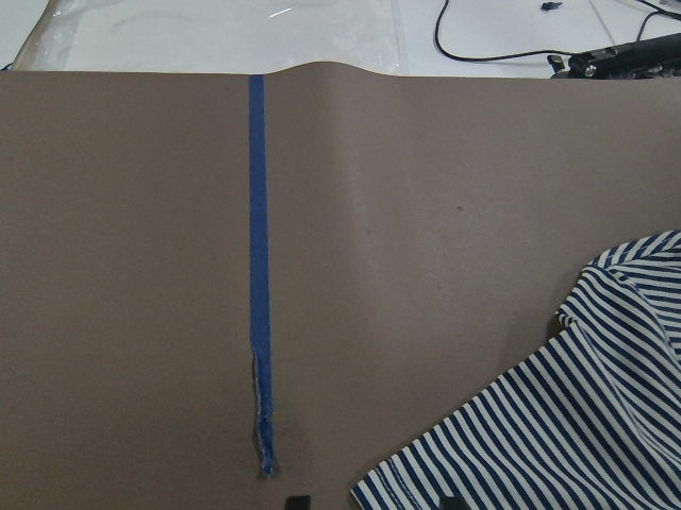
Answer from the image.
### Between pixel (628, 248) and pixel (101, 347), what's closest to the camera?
Pixel (101, 347), it seems.

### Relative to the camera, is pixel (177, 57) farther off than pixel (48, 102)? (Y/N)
Y

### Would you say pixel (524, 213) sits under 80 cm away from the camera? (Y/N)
Y

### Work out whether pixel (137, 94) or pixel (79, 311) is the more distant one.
Pixel (137, 94) lies farther out.

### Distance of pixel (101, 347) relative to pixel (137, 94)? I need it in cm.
The distance is about 17.3 cm.

